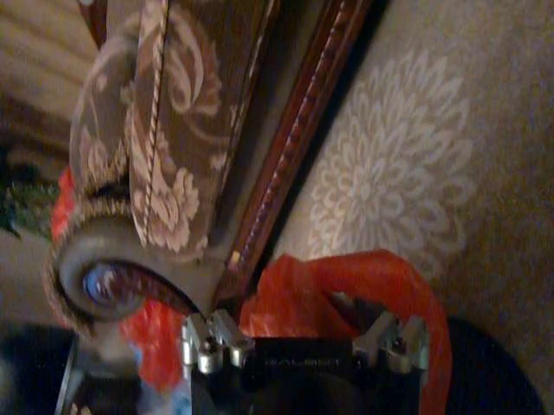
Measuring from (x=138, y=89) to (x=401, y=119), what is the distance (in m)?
0.518

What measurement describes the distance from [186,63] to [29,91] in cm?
208.5

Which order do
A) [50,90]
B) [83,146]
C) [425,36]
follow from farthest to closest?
[50,90] → [83,146] → [425,36]

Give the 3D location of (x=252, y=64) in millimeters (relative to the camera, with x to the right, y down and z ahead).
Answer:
(-50, -202, 506)

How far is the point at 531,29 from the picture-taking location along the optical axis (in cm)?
36.0

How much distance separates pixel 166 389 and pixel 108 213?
58.4cm

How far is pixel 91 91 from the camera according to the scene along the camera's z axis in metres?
0.711

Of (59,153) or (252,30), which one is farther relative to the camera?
(59,153)

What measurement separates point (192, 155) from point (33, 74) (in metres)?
1.996

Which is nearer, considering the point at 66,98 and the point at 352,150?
the point at 352,150

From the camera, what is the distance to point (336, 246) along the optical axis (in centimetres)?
65.2

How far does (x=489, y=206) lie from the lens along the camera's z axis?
0.368 metres

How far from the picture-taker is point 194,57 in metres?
0.493

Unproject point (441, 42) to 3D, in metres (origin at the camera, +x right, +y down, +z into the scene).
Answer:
(0.279, -0.221, 0.481)

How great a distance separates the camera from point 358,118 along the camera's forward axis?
0.664 metres

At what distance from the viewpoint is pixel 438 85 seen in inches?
18.65

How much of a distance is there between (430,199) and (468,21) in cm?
21.9

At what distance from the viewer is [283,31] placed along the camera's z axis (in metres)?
0.568

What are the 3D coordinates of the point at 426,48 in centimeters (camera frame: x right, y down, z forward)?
(26.8, -22.6, 51.1)

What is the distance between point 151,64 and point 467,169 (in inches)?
21.30

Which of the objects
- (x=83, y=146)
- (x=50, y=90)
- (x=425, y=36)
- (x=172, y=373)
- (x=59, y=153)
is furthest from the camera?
(x=59, y=153)

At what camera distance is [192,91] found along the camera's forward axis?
0.520 meters

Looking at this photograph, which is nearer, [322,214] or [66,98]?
[322,214]
